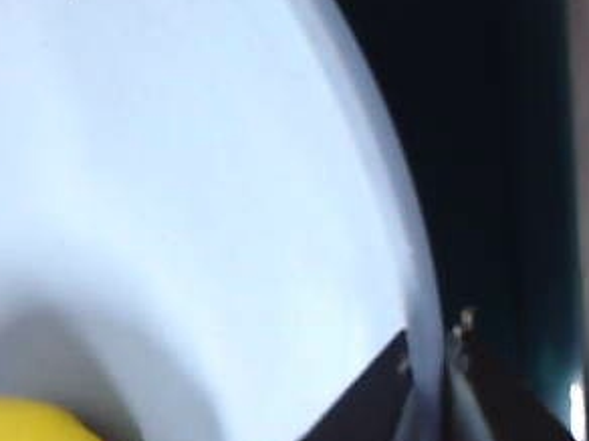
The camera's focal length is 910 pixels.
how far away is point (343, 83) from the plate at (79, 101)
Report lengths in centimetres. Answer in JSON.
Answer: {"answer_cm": 8.1}
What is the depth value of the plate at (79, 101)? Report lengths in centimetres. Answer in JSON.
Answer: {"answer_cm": 17.6}
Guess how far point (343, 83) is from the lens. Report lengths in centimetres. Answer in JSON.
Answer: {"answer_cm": 10.9}
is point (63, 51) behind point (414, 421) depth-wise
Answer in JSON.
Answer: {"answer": true}
